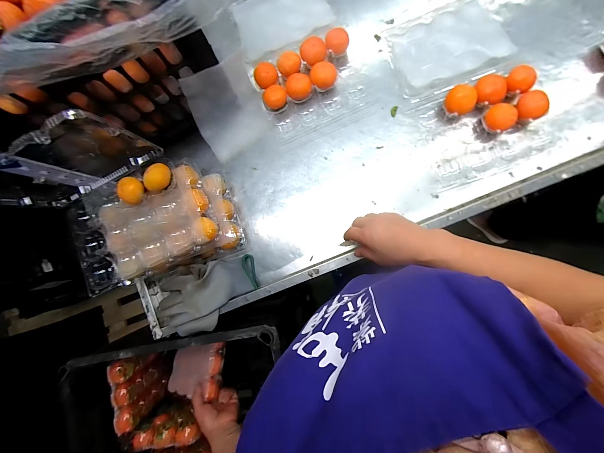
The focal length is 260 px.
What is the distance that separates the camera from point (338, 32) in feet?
1.647

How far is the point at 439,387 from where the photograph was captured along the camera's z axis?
0.153 metres

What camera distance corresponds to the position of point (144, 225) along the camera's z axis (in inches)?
18.12

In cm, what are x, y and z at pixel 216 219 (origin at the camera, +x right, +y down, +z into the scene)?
(-15.6, -1.3, 47.3)

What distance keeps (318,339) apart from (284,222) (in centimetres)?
30.5

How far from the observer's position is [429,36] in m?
0.516

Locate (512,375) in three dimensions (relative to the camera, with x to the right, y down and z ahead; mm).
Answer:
(111, 79, 136)

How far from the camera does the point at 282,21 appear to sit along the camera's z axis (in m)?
0.553

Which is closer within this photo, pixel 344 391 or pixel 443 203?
pixel 344 391

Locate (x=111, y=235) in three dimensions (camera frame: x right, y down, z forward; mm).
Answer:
(-343, 16, 465)

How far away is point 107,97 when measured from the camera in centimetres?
40.8

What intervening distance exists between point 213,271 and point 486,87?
60.9 centimetres

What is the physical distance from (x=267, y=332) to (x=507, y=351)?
0.393 metres

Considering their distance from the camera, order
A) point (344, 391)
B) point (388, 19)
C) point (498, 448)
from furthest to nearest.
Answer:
point (388, 19) > point (344, 391) > point (498, 448)

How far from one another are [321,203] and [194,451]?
0.641m

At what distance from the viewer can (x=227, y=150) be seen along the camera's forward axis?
557mm

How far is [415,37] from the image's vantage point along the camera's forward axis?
1.707 feet

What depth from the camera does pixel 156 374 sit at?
0.682 metres

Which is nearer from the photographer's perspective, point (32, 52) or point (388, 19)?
point (32, 52)

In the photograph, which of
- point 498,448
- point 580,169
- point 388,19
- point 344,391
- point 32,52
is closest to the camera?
point 498,448

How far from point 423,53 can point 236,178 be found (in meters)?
0.450

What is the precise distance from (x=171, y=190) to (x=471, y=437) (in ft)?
1.579

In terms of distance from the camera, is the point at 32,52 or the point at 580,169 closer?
the point at 32,52
